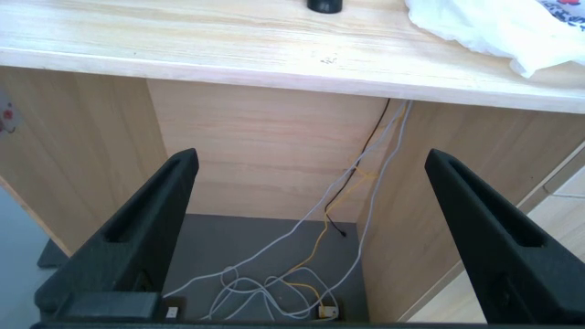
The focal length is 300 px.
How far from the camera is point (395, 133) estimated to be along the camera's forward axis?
938 millimetres

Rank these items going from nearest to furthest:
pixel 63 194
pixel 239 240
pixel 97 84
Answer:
pixel 63 194 < pixel 97 84 < pixel 239 240

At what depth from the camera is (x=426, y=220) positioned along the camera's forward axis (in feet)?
2.469

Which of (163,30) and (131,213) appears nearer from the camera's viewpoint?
(131,213)

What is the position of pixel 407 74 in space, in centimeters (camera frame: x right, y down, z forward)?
(11.7, -9.6, 31.4)

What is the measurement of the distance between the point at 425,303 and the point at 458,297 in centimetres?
7.8

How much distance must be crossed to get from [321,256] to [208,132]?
640mm

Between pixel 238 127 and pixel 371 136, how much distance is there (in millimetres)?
424

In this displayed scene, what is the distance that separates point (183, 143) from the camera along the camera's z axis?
1.026 m

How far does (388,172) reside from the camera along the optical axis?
1.003 meters

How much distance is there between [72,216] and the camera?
23.10 inches

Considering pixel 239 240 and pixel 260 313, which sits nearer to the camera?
pixel 260 313

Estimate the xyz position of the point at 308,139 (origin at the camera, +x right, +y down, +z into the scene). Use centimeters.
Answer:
(5.1, -9.4, 100.1)

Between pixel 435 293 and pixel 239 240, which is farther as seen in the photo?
pixel 239 240

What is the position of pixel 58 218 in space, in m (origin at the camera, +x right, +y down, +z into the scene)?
(-0.421, 0.091, 0.552)

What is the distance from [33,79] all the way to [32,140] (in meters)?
0.096

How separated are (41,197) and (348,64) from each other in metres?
0.538

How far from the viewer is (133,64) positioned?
26.2cm

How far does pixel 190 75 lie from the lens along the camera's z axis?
0.884ft

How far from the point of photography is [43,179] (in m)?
0.511

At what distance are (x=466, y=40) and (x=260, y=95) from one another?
2.036 feet

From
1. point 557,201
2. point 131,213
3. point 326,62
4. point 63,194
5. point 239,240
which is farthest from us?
point 239,240

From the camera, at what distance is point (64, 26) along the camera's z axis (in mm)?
310
